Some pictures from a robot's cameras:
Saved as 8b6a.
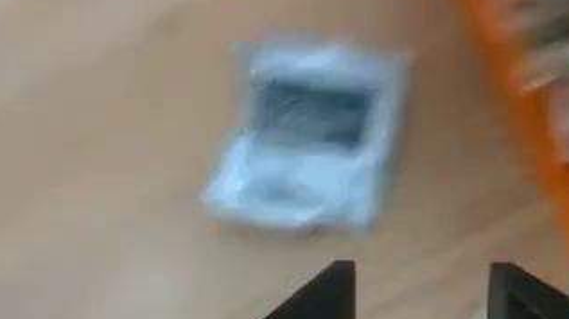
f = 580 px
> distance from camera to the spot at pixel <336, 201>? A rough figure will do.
18 centimeters
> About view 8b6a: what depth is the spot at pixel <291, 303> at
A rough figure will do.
9 centimeters
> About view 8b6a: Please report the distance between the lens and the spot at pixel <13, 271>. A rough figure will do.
20 centimeters
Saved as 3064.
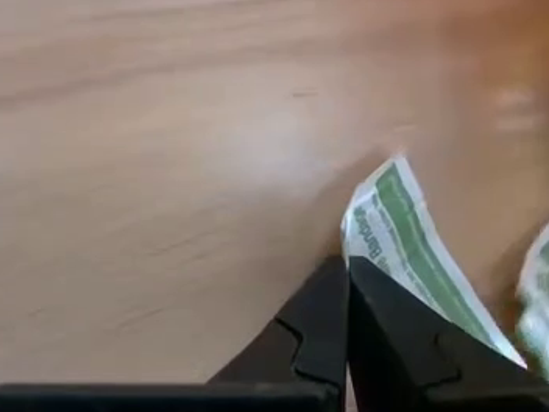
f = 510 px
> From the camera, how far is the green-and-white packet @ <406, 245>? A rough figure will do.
11 centimeters
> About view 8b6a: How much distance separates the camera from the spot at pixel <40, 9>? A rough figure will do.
19 centimeters
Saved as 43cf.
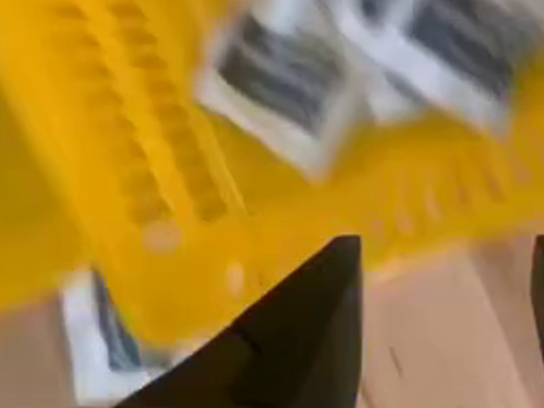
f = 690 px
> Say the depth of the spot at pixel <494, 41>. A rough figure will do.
17 centimeters
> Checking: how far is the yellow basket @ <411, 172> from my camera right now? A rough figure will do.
18 centimeters
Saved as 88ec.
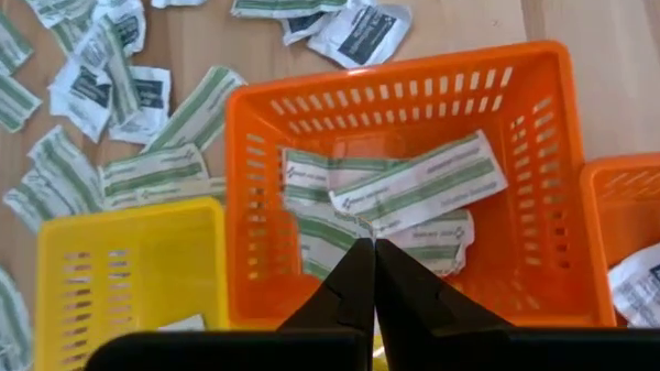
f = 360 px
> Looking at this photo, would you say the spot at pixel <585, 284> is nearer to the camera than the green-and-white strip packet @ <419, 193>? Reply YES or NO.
YES
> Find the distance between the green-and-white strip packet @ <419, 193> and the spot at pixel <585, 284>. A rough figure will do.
8 centimeters
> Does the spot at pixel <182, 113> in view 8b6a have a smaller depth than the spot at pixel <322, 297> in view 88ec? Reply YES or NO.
NO
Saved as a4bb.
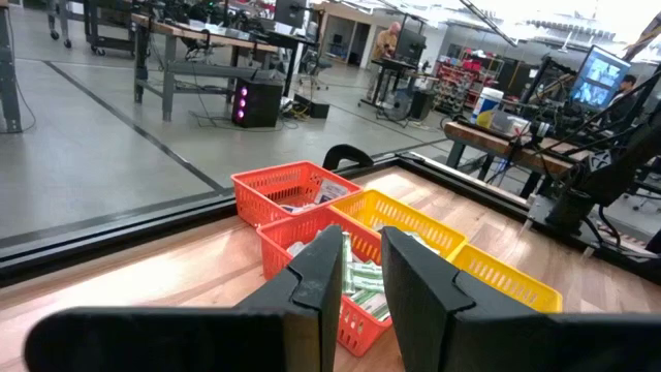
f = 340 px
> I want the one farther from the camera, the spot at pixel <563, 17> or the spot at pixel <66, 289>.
the spot at pixel <563, 17>
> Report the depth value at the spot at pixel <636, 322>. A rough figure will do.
3 centimeters
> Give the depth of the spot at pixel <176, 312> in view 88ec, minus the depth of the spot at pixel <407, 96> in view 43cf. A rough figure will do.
5 centimeters
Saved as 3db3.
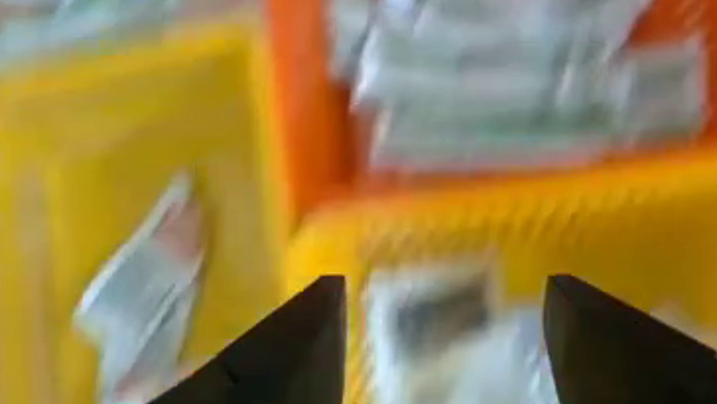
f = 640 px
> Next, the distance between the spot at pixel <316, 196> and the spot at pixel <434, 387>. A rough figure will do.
7 centimeters
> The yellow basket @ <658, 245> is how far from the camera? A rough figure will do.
21 centimeters
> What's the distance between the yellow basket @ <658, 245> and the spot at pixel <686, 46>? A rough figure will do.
7 centimeters
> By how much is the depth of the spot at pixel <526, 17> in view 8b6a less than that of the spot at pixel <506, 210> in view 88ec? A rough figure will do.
5 centimeters
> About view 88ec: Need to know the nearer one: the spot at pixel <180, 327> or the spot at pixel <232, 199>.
the spot at pixel <232, 199>
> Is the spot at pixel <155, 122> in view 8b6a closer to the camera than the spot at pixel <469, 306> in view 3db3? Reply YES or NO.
YES
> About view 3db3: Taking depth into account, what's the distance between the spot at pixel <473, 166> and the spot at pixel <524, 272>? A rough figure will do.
4 centimeters
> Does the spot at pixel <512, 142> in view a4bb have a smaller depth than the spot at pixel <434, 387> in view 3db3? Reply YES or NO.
NO
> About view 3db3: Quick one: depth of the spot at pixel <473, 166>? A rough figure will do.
21 centimeters
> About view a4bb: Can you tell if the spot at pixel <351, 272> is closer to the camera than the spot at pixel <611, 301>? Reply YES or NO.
YES
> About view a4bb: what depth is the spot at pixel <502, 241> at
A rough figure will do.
55 centimeters
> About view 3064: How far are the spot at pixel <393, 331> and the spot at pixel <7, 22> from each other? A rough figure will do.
7 centimeters
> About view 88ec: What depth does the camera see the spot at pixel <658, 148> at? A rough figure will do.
17 centimeters
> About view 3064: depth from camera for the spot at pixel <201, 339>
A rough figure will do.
10 centimeters
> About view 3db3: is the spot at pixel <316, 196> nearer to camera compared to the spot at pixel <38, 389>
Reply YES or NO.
YES
